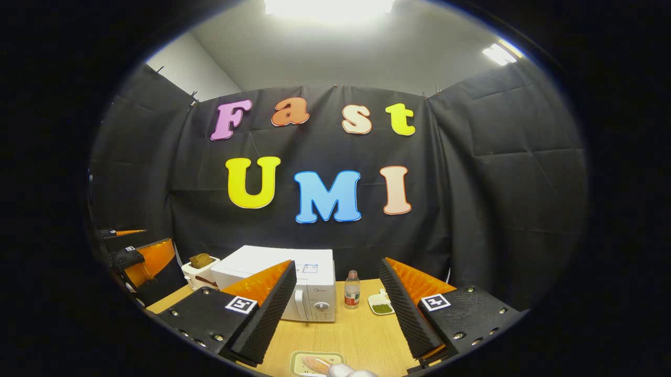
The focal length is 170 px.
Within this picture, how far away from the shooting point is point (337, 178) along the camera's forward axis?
34.79 inches

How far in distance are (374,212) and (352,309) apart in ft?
1.867

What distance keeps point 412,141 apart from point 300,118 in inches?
28.17

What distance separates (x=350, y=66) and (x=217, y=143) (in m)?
1.512

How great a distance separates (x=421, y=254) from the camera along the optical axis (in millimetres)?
861

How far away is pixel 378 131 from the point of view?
36.72 inches

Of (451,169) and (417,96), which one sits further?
(417,96)

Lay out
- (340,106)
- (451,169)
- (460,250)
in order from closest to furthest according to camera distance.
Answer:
1. (460,250)
2. (451,169)
3. (340,106)

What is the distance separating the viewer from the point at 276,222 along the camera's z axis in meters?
0.843

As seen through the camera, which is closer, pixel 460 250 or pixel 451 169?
pixel 460 250

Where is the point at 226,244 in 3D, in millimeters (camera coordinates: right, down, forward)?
(-659, 353, 795)

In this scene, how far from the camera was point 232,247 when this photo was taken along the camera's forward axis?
802 mm

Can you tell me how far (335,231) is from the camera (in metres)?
0.863

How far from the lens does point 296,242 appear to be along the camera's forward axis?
2.769 feet

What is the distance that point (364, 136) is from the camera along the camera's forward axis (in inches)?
36.21

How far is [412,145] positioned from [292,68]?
5.409 ft

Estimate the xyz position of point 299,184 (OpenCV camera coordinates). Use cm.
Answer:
(-19.9, -5.1, 86.4)

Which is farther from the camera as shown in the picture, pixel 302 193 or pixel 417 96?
pixel 417 96

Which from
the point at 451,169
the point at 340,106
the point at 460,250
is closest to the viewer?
the point at 460,250

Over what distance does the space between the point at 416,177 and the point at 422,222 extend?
0.990ft

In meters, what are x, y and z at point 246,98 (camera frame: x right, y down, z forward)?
(-0.627, -0.744, 0.862)

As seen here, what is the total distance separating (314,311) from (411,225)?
72.4cm

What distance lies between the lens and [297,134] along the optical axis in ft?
2.892
